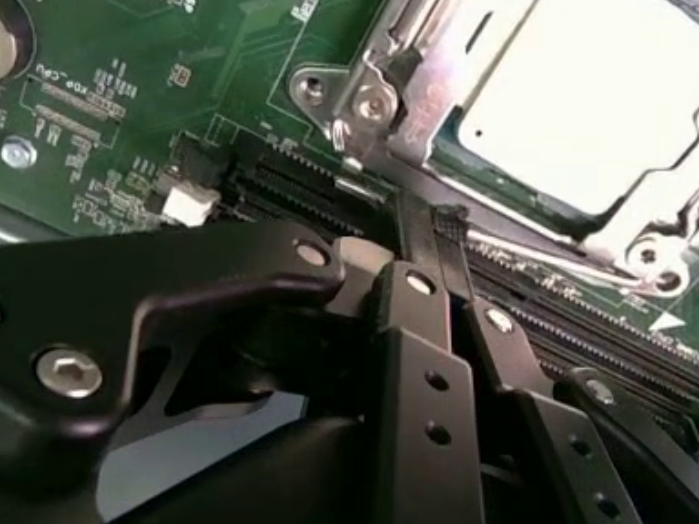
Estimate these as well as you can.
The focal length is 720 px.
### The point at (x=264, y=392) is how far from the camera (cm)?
10.8 cm

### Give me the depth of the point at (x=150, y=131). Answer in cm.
16.0 cm

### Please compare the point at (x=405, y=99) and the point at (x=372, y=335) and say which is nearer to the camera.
the point at (x=372, y=335)

